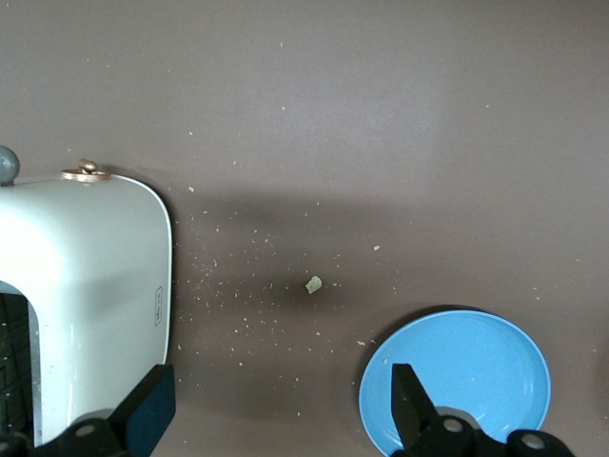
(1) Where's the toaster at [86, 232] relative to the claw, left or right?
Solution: left
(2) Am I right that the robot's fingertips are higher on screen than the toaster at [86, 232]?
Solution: no
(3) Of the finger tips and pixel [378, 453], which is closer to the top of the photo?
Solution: the finger tips
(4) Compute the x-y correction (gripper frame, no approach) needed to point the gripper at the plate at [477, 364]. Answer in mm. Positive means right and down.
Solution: [193, 100]
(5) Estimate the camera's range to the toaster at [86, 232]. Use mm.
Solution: 245
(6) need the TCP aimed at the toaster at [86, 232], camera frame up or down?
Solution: up
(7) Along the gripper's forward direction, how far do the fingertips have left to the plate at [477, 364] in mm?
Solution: 225
